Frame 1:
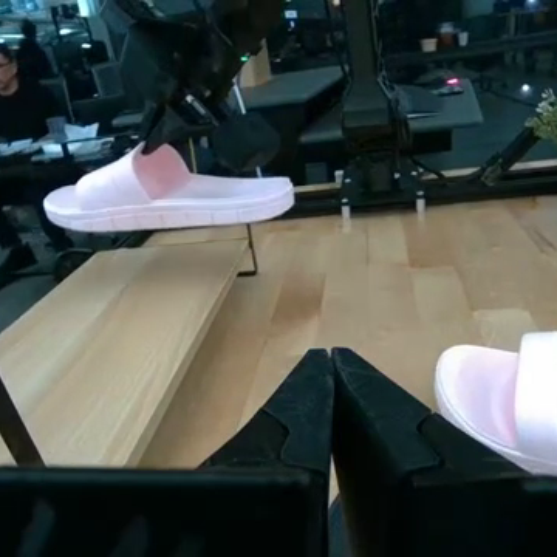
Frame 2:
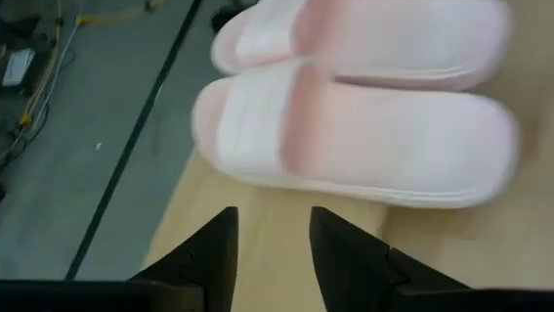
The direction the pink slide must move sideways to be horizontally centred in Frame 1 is right.
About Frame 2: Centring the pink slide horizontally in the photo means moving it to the left.
